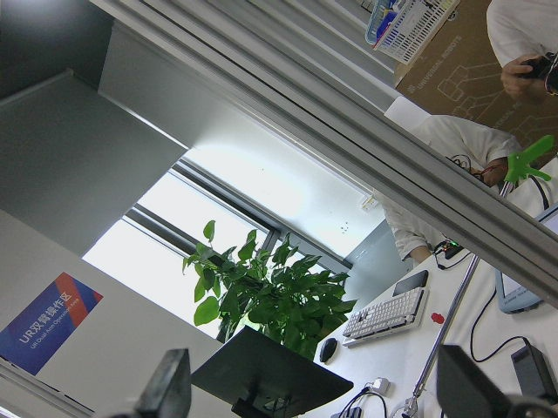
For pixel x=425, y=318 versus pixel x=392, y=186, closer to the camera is pixel x=392, y=186.
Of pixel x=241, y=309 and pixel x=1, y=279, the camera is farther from pixel x=241, y=309.
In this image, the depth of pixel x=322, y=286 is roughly 306 centimetres.
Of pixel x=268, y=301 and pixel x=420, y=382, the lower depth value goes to pixel x=420, y=382.
